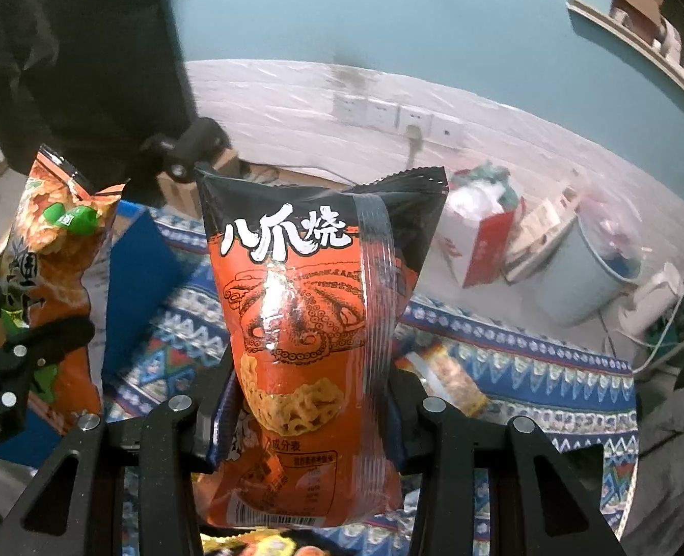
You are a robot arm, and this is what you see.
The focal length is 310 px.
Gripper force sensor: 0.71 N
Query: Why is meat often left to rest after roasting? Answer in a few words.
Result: So it keeps its juices
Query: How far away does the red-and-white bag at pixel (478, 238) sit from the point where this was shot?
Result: 63.4 cm.
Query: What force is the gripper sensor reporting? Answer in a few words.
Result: 0.71 N
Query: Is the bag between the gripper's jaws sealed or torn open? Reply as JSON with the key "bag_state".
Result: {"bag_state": "sealed"}
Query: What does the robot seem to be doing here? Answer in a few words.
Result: Picking up a snack bag
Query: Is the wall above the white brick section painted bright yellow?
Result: No, the wall above the white brick section is light blue.
